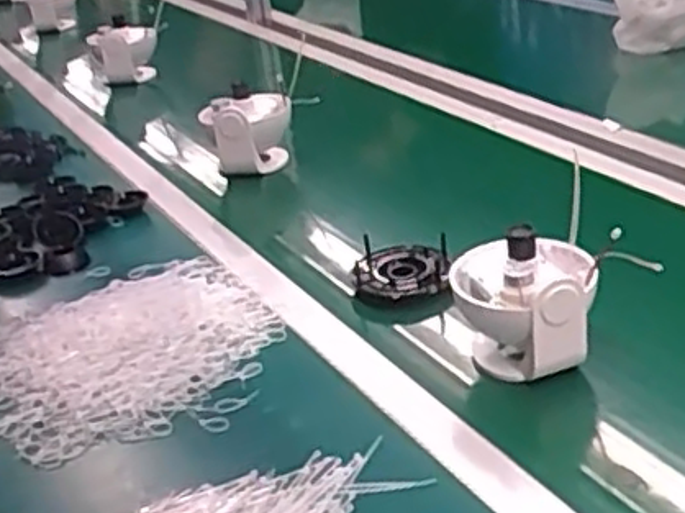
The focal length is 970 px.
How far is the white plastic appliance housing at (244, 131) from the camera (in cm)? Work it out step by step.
Edge pixels: (197, 119), (291, 119)
Real span ≈ 12.2 cm
Span in pixels = 291 − 197 = 94 px
Depth = focal length × real span ÷ span in pixels = 970 × 12.2 ÷ 94 = 125.9 cm
